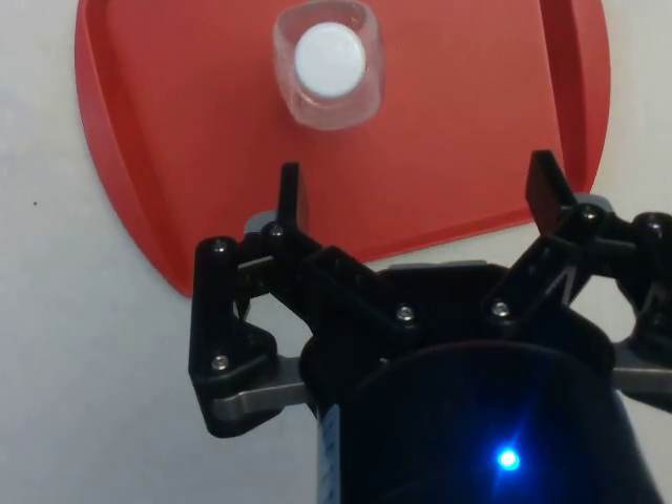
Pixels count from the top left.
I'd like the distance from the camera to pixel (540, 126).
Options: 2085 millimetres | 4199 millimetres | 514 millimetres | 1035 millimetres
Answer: 514 millimetres
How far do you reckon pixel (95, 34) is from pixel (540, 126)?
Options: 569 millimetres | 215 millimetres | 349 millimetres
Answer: 349 millimetres
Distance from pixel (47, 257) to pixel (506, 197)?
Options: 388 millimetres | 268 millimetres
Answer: 388 millimetres
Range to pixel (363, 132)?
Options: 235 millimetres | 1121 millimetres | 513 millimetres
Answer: 513 millimetres
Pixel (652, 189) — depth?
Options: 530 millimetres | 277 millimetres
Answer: 530 millimetres
